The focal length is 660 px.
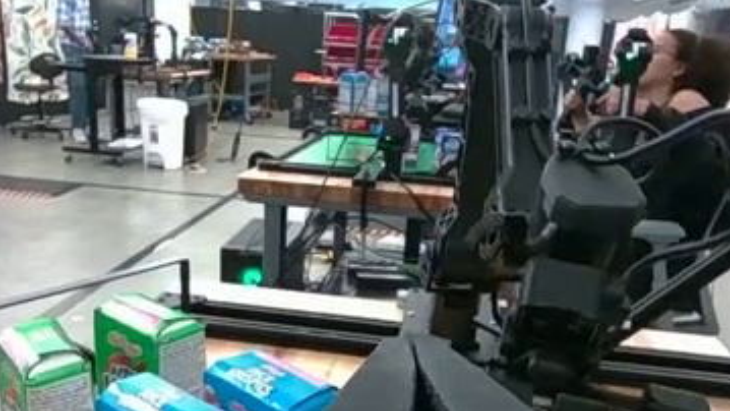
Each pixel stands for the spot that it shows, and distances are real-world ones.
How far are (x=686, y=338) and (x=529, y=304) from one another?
21.23 inches

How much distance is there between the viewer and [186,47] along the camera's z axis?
16.547ft

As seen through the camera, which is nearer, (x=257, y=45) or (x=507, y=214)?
(x=507, y=214)

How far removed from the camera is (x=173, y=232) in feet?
11.677

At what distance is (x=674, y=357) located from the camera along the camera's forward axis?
2.451 feet

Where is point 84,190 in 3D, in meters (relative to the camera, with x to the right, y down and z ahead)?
(-1.864, -0.098, 4.366)

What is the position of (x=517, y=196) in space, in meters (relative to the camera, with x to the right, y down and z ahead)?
(0.122, -0.007, 0.531)

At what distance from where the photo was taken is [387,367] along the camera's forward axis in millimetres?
90

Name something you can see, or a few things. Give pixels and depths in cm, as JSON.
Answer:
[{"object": "green box", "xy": [45, 405], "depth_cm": 34.9}]

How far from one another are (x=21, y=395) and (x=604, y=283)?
0.340m

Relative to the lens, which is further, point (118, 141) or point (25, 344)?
point (118, 141)

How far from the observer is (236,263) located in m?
2.211

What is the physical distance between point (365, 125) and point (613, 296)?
6.247 feet

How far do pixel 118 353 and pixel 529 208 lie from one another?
32.2cm

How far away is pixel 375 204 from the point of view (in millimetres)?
1708

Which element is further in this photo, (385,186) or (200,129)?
(200,129)

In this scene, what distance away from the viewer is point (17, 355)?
363 mm

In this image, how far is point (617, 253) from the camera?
427 mm
